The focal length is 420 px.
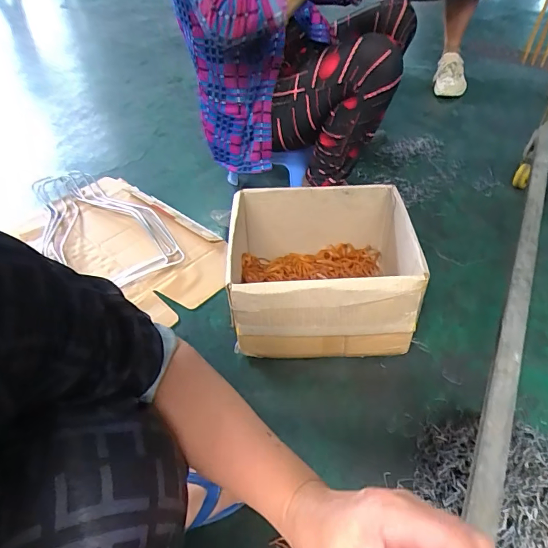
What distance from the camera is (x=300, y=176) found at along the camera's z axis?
1.08 meters

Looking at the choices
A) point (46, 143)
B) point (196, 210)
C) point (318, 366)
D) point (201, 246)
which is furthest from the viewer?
point (46, 143)

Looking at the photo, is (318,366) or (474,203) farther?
(474,203)

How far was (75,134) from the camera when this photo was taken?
58.74 inches

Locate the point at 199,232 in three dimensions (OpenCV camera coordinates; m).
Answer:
(-0.182, -0.102, 1.019)

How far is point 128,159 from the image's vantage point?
4.452ft

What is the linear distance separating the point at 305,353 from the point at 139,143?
1.03 m

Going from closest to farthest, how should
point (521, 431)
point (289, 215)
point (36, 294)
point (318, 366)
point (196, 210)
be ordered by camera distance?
point (36, 294) < point (521, 431) < point (318, 366) < point (289, 215) < point (196, 210)

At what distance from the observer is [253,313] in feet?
2.17

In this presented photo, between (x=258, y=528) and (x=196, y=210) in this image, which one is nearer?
(x=258, y=528)

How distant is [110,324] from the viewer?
0.30 m

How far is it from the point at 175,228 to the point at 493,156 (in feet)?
3.26

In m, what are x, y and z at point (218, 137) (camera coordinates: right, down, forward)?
(-0.131, -0.323, 0.985)

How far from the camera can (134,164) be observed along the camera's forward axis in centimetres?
132.9

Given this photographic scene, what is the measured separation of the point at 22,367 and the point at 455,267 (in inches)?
34.84

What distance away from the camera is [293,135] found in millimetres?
962

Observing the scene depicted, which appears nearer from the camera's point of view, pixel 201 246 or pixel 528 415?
pixel 528 415

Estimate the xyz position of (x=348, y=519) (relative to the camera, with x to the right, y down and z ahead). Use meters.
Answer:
(0.043, 0.142, 0.240)

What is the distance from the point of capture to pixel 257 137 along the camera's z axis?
967mm

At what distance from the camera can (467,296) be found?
2.824 ft

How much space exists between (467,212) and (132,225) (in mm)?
846

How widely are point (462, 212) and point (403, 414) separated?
1.903ft

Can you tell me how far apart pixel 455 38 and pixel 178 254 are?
4.163 feet
